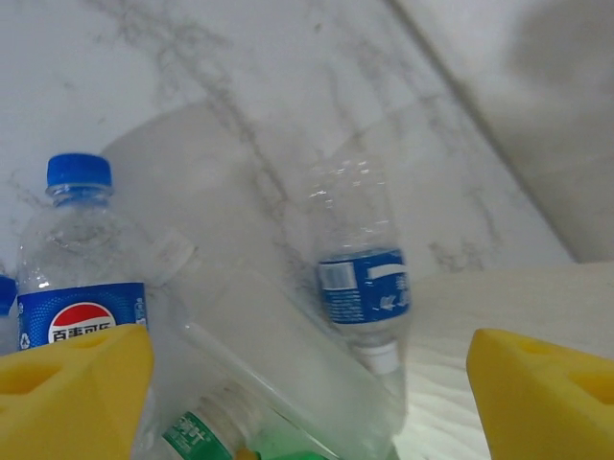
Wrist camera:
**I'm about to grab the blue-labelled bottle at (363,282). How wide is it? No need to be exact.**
6 centimetres

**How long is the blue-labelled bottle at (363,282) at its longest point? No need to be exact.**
18 centimetres

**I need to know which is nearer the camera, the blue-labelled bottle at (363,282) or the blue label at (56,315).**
the blue label

